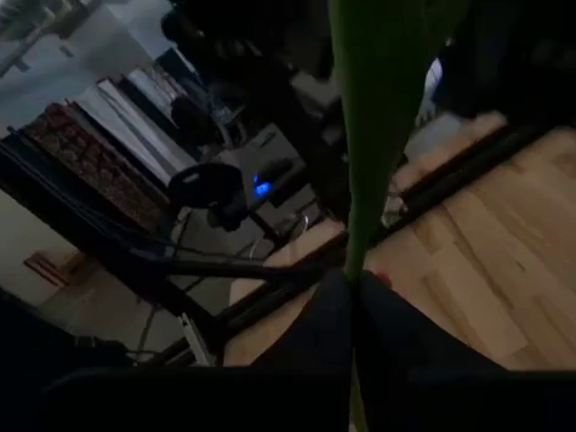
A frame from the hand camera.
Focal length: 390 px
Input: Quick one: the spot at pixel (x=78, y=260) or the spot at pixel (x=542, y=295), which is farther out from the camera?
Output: The spot at pixel (x=78, y=260).
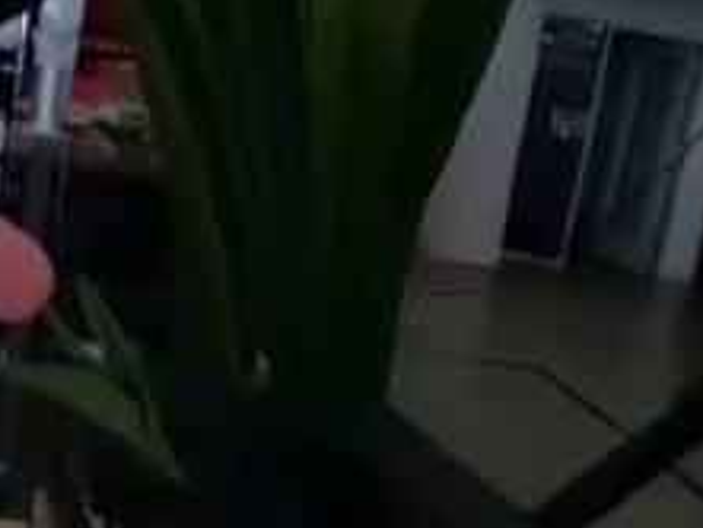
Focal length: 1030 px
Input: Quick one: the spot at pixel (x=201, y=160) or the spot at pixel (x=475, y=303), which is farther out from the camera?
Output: The spot at pixel (x=475, y=303).
